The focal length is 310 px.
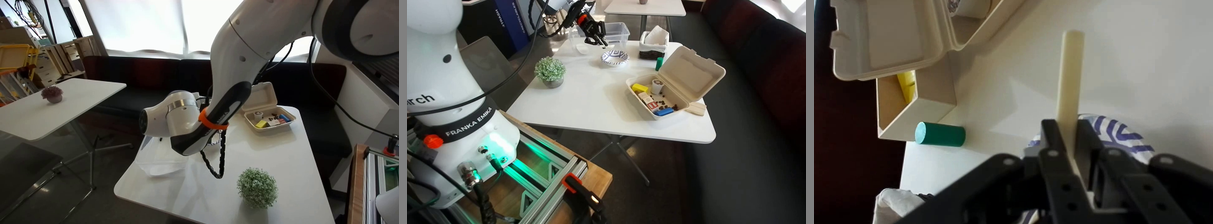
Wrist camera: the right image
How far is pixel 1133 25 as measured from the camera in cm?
27.5

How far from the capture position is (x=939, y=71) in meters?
0.460

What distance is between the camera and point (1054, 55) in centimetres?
33.6

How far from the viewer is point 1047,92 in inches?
13.21

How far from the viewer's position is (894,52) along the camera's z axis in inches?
17.33

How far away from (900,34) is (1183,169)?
438 mm

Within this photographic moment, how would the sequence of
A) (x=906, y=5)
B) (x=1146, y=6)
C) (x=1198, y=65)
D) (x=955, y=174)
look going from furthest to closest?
(x=906, y=5) > (x=955, y=174) > (x=1146, y=6) > (x=1198, y=65)

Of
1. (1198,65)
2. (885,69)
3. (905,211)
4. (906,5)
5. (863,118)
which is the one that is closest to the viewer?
(1198,65)

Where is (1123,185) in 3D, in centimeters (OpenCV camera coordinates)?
(3.5, 2.4, 10.2)

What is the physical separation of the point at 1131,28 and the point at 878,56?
1.100 feet

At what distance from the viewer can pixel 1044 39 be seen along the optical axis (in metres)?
0.349

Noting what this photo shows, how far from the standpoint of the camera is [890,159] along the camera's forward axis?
1032mm

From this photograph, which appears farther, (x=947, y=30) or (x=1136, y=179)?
(x=947, y=30)

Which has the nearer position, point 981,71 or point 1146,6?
point 1146,6

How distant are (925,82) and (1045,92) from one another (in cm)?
18.3

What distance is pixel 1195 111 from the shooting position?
23.2 cm

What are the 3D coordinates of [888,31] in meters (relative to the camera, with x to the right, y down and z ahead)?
(-0.189, -0.121, 0.464)

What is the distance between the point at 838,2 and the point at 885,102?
0.164 meters

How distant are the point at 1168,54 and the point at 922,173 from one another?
0.396 metres

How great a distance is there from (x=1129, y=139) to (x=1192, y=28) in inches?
3.95

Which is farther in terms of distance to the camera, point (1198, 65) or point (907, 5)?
point (907, 5)

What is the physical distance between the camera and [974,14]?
41.9cm

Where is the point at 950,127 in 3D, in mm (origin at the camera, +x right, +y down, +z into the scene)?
(-85, 21, 414)
